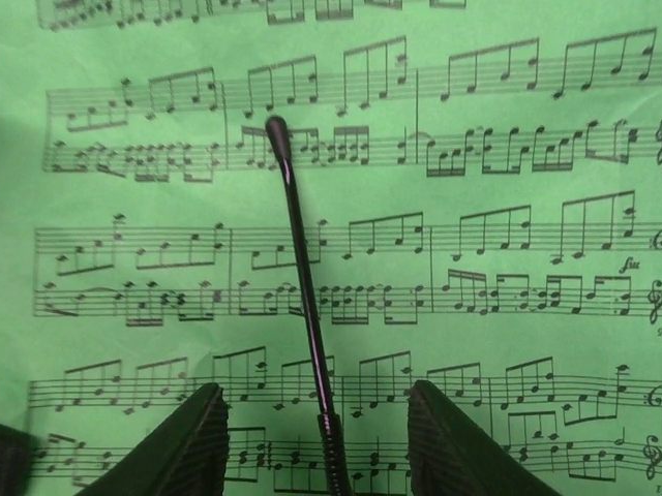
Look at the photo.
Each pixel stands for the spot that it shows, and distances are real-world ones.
Distance between the spot at pixel (151, 27) and the spot at pixel (289, 241) please -> 6.7 centimeters
Camera distance of the spot at pixel (443, 257)? -> 11.5 centimeters
Tell me the distance from the camera to the spot at pixel (621, 326). -> 11.1 centimeters
does the camera sit more than 24 centimeters from the spot at pixel (61, 184) -> No
How far is the spot at pixel (194, 98) away from the spot at pixel (61, 184)? -> 4.3 centimeters
Estimate how far from the lens the spot at pixel (551, 407) is. -> 11.0 centimeters
Find the real distance, not the image one, between the spot at pixel (621, 326) and the spot at pixel (443, 257). -> 4.6 centimeters
